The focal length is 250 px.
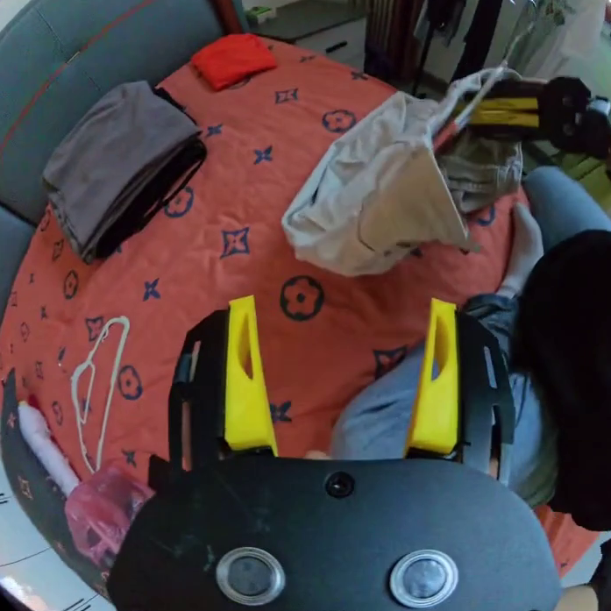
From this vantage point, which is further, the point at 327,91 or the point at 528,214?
the point at 327,91

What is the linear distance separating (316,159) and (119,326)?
60.3 cm

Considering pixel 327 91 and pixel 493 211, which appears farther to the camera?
pixel 327 91

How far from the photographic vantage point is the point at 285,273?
0.469 m

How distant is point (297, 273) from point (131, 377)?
1.486 ft

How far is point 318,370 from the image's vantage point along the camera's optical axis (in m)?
0.435

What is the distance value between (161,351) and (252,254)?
288 millimetres

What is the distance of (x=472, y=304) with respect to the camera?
0.402m

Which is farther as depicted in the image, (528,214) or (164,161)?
(164,161)

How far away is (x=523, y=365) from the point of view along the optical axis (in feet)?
1.008

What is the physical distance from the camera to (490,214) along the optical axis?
0.419m

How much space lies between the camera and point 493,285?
42.4cm

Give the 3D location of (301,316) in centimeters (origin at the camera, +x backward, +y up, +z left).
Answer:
(-45.3, -1.9, 0.9)

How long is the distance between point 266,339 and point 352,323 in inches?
6.44

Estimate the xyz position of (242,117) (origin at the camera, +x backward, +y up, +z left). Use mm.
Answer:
(-543, 504, 185)

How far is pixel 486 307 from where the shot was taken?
1.262ft

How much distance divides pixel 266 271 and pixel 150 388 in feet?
1.216

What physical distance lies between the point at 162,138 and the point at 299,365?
589mm

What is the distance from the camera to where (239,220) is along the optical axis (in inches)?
19.69

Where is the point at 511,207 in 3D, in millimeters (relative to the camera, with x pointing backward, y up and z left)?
(-420, 231, -483)

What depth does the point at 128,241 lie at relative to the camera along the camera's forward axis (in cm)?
53.0
